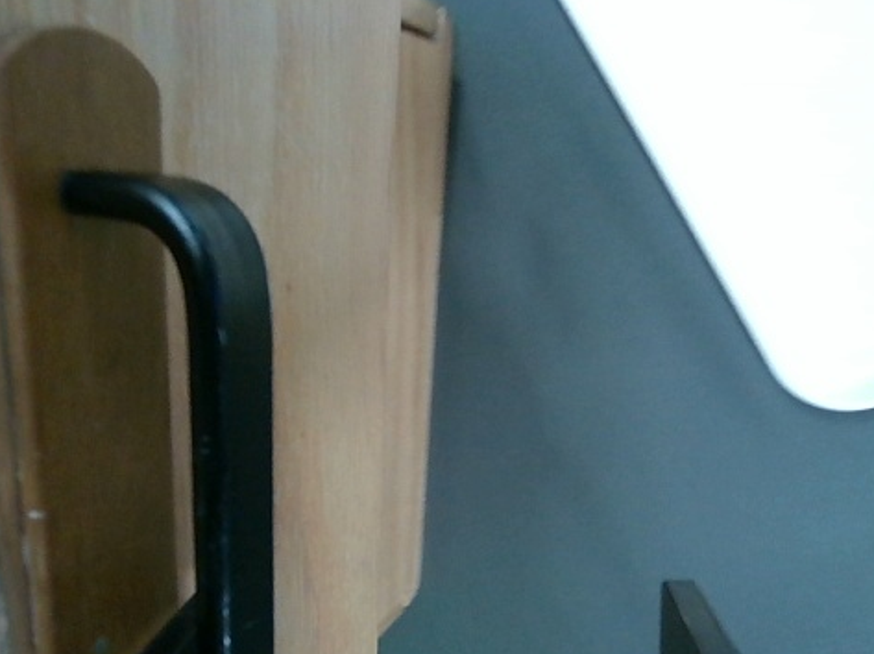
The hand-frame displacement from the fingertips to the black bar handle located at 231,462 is three centimetres left, four centimetres up and four centimetres back.
